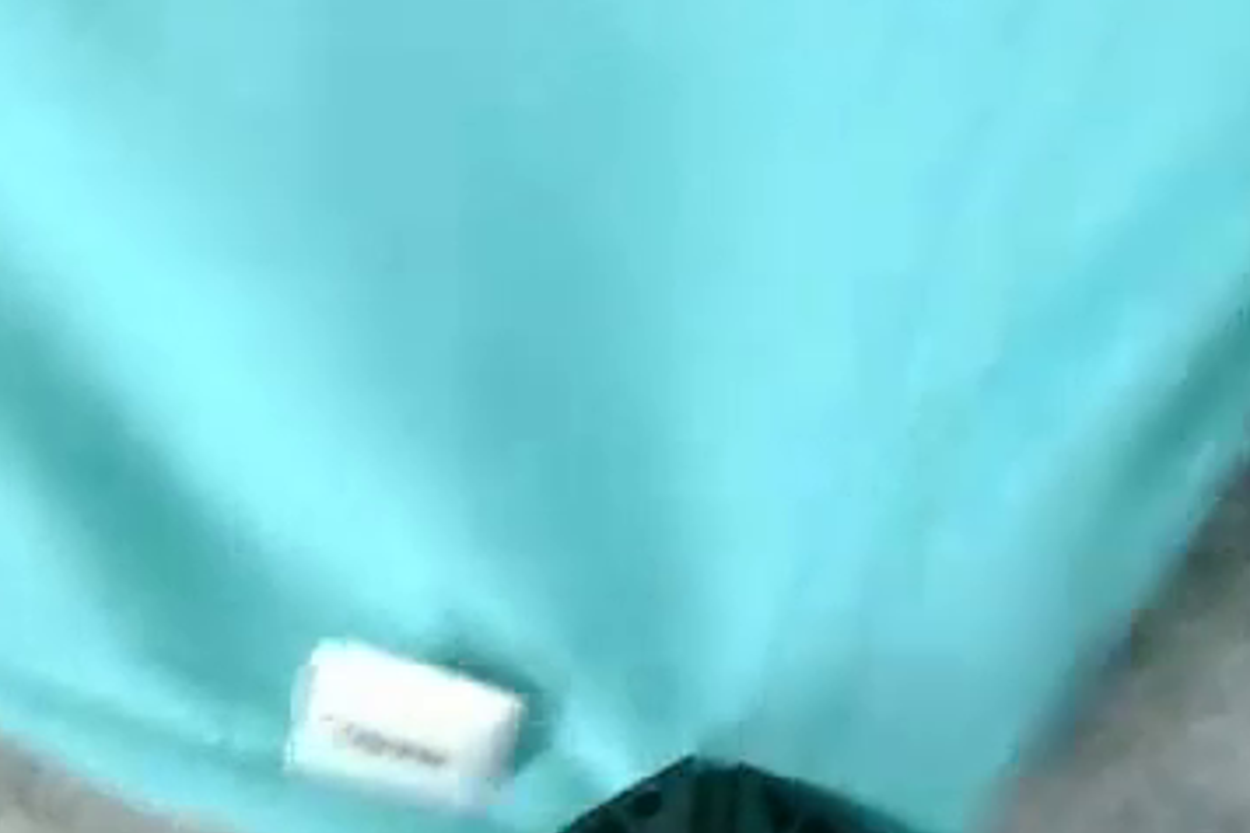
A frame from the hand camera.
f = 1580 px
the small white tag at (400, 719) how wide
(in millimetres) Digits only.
26

